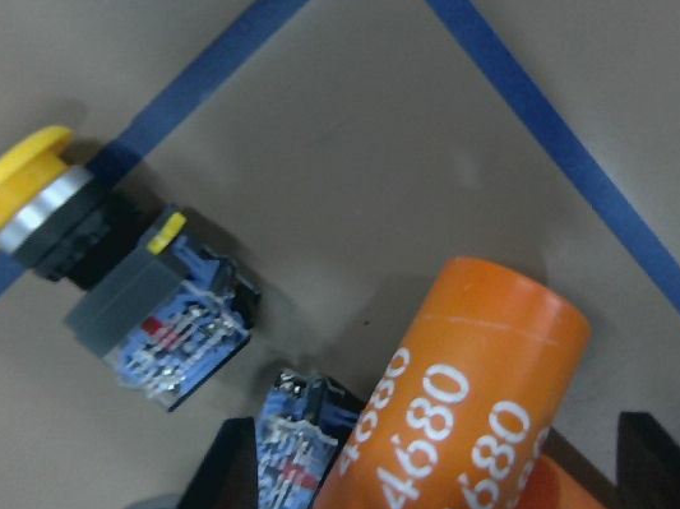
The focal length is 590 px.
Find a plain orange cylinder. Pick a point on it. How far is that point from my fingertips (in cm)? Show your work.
Where the fingertips would meet: at (432, 428), depth ≈ 16.0 cm
Plain orange cylinder: at (447, 440), depth ≈ 14.2 cm
Forward = object depth − fingertip depth = 14.2 − 16.0 = -1.8 cm
Right of the fingertips ≈ 0.2 cm
Down from the fingertips ≈ -0.4 cm
Total distance = √(forward² + right² + down²) = √((-1.8)² + 0.2² + (-0.4)²) = 1.9 cm
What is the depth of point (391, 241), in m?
0.187
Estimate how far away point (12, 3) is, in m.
0.161
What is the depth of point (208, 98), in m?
0.171
